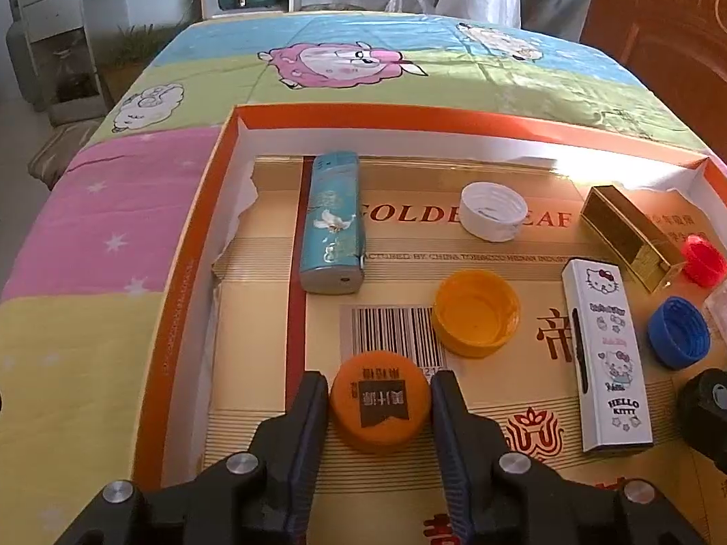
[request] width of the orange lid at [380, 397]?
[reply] The real-world width of the orange lid at [380, 397] is close to 28 mm.
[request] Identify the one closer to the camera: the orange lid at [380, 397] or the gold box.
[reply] In the comparison between the orange lid at [380, 397] and the gold box, the closer to the camera is the orange lid.
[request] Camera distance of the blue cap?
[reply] The photo places the blue cap at a depth of 144 mm.
